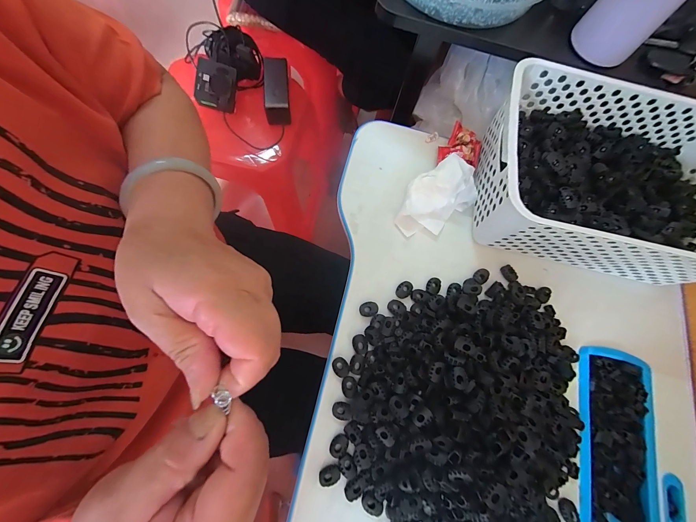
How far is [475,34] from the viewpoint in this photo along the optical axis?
36.7 centimetres

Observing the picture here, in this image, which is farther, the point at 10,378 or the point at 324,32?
the point at 324,32

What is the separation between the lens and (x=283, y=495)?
845 millimetres

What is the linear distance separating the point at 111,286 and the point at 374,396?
0.255 metres

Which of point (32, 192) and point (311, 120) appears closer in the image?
point (32, 192)

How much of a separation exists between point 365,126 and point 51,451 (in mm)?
452

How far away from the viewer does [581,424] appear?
0.339 metres

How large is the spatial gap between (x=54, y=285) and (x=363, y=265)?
0.278 m

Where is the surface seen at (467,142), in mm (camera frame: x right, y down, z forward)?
(169, -166, 412)

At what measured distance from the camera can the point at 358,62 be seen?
652mm

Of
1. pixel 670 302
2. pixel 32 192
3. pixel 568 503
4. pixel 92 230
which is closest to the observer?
pixel 32 192

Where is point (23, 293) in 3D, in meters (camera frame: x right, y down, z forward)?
(-0.201, 0.020, 0.182)

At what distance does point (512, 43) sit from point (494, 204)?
0.211 metres

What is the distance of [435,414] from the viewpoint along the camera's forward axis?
284 mm

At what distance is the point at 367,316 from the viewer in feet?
1.127

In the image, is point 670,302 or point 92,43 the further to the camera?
point 670,302

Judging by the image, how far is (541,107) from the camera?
38.6 centimetres

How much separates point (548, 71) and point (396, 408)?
1.380 feet

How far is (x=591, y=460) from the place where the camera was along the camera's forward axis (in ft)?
1.104

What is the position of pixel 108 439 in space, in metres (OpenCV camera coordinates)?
(-0.173, 0.129, 0.212)

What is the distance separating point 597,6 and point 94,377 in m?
0.638

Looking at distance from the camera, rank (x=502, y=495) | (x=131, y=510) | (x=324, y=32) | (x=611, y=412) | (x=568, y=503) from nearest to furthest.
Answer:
(x=131, y=510)
(x=502, y=495)
(x=568, y=503)
(x=611, y=412)
(x=324, y=32)

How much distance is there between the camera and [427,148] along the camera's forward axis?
42.7cm
